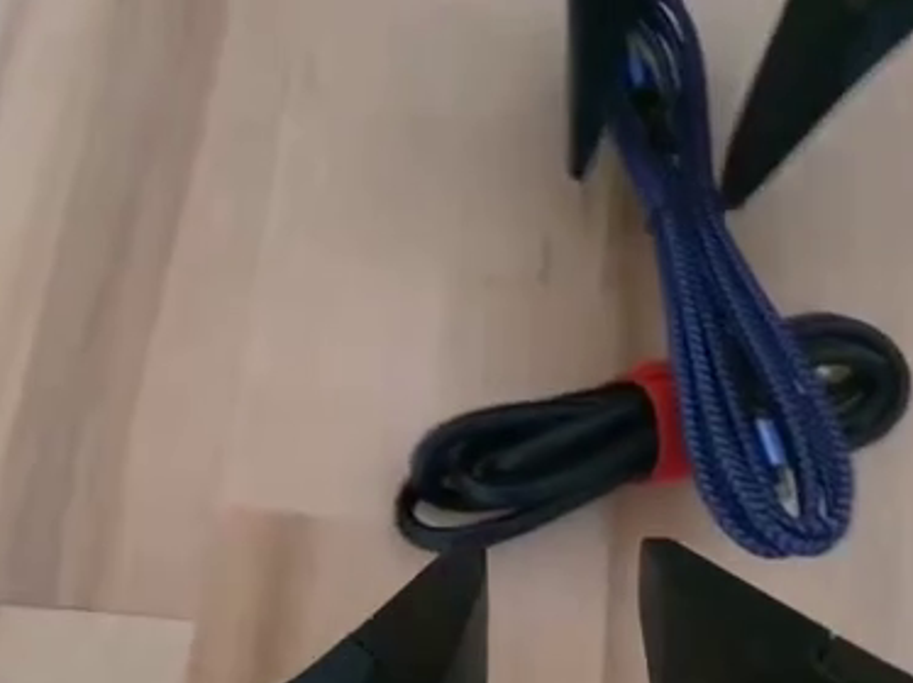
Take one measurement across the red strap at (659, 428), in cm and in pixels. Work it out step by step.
Real size ~ 2.7 cm
Endpoints: (647, 361), (670, 481)
Size in the image = sqrt((670 - 647)**2 + (481 - 361)**2) = 122 px
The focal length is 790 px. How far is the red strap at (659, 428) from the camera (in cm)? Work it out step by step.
Distance from the camera = focal length * real size / size in the image = 790 * 2.7 / 122 = 17.5 cm
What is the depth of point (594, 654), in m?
0.181
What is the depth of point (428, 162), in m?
0.204
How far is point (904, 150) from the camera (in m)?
0.230
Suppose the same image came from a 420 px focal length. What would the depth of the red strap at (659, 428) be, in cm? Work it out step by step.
Distance from the camera = focal length * real size / size in the image = 420 * 2.7 / 122 = 9.3 cm
